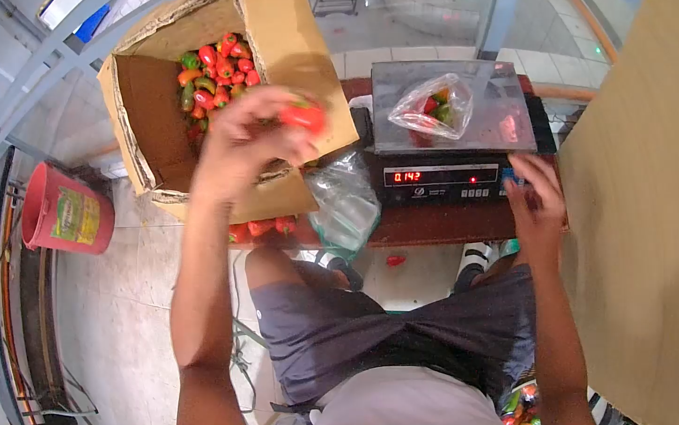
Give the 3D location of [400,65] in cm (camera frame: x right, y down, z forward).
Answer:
(13.4, -32.3, 56.9)

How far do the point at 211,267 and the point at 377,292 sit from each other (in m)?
0.793

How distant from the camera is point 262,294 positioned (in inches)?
21.21

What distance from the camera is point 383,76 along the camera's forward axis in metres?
0.569

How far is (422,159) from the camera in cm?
54.5

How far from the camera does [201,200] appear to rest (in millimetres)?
261

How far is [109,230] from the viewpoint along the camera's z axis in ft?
4.494

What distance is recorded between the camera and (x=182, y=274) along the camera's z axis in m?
0.286

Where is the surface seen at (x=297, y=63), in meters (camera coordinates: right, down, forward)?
(-0.057, -0.199, 0.348)

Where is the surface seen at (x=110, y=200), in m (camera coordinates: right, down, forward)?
(-1.452, -0.045, 1.399)

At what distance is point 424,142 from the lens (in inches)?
20.99

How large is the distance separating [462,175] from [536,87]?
35.06 inches

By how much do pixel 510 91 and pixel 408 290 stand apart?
0.732 m

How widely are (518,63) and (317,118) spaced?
1.285 m

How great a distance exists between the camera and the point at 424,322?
1.548 feet

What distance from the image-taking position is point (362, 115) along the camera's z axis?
66.3 cm
